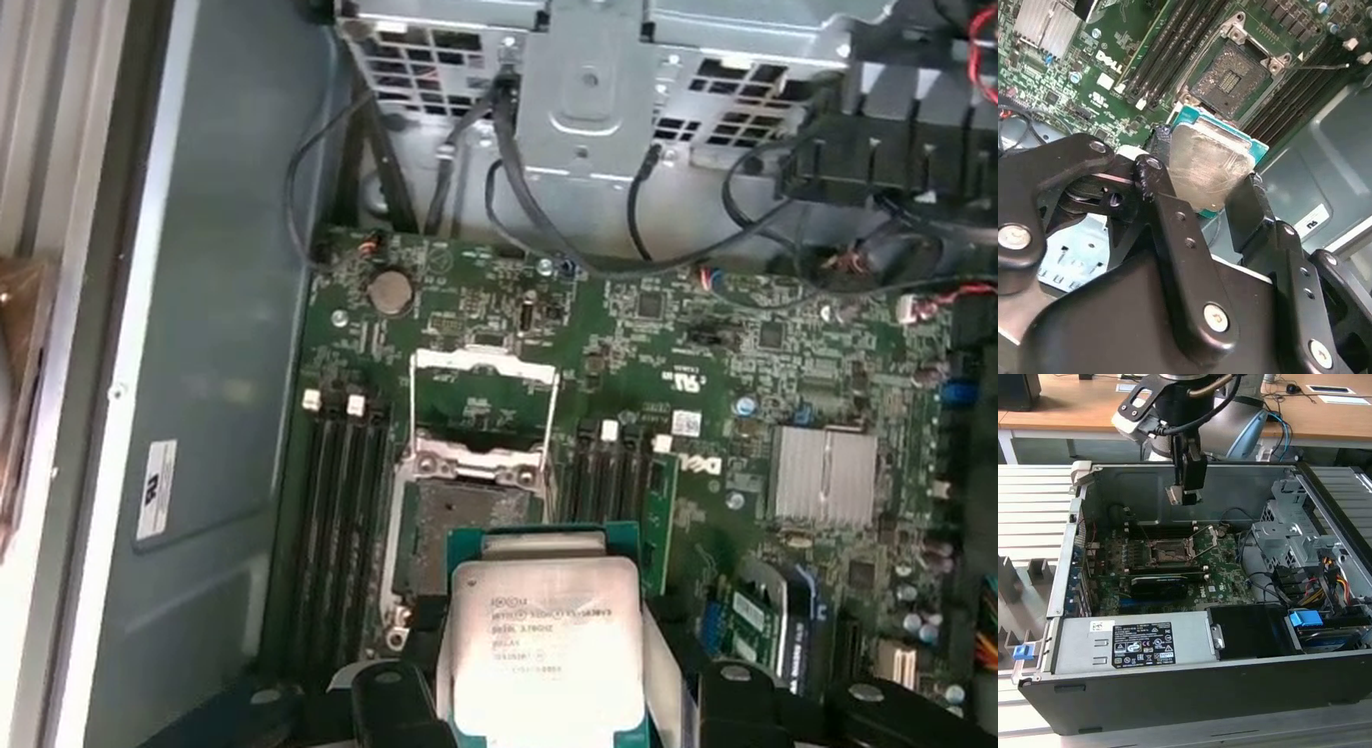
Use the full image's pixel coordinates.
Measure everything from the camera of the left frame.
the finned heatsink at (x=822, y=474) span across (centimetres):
5
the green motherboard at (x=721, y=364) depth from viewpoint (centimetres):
32
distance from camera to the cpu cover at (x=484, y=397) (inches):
13
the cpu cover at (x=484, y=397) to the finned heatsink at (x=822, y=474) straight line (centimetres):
16
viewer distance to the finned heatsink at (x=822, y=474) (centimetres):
31
